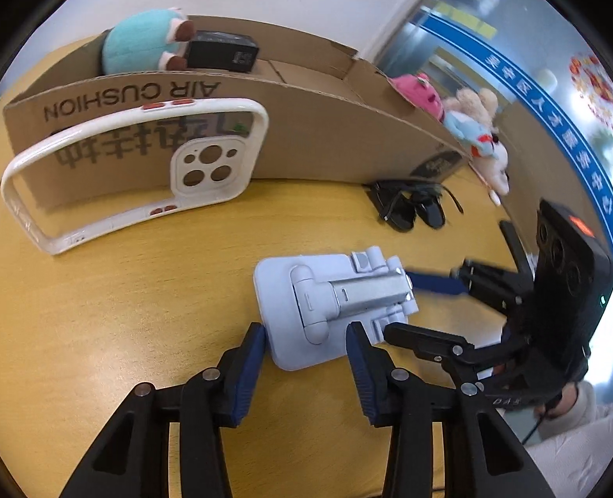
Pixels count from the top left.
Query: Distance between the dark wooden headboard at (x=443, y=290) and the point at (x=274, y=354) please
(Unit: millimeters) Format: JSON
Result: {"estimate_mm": null}
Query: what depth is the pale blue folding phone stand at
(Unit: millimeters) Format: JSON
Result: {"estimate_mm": 123}
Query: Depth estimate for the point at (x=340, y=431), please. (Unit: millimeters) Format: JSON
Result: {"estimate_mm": 110}
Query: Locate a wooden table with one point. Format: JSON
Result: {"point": [110, 307]}
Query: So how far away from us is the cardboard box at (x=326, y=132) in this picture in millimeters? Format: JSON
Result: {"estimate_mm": 145}
